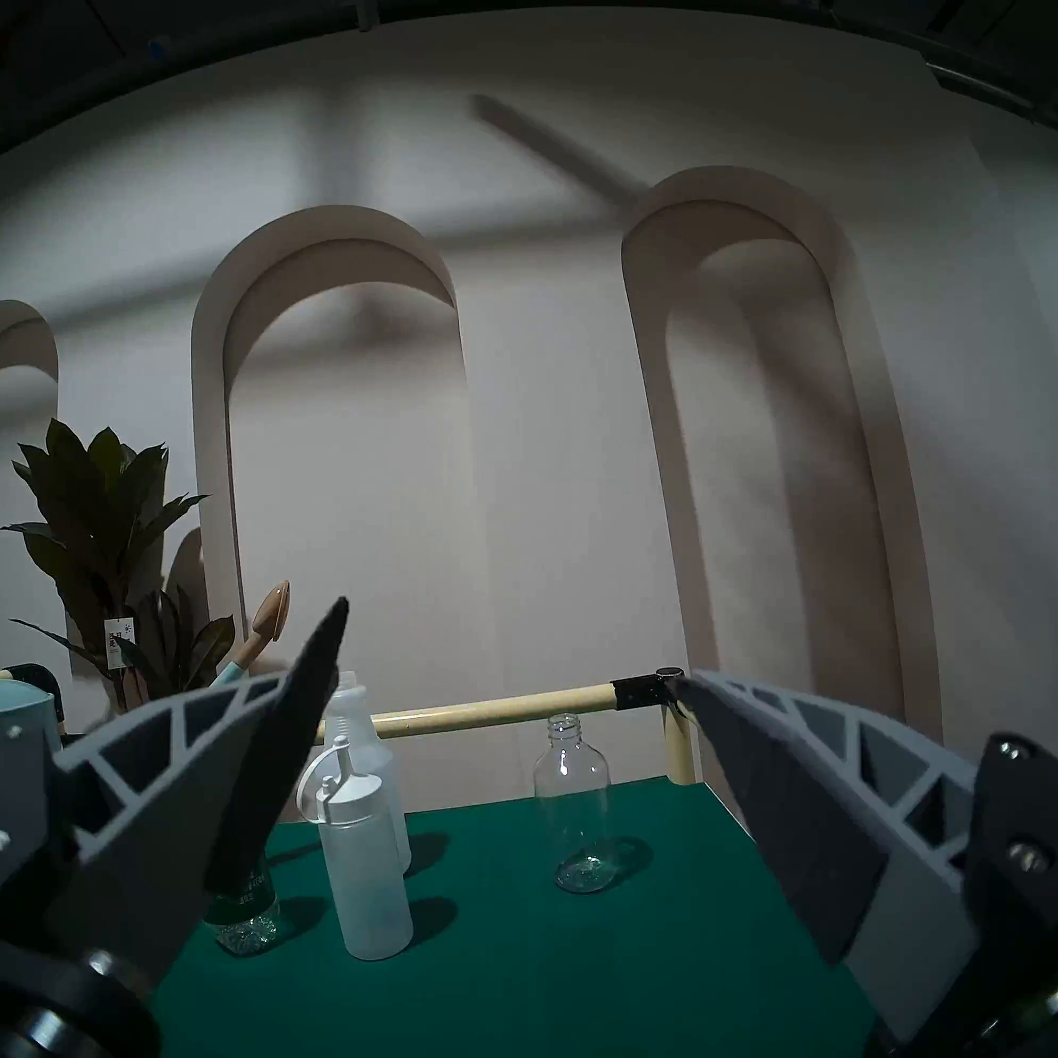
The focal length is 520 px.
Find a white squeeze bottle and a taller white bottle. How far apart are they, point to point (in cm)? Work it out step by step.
White squeeze bottle: pixel (356, 839), depth ≈ 33.4 cm
Taller white bottle: pixel (370, 754), depth ≈ 44.2 cm
Difference in the image plane ≈ 2.2 cm
Depth difference = 44.2 - 33.4 = 10.8 cm
Straight-line distance = √(difference in the image plane² + depth difference²) = √(2.2² + 10.8²) = 11.0 cm
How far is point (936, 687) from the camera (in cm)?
141.2
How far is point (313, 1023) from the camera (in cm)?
26.4
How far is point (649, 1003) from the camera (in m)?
0.260
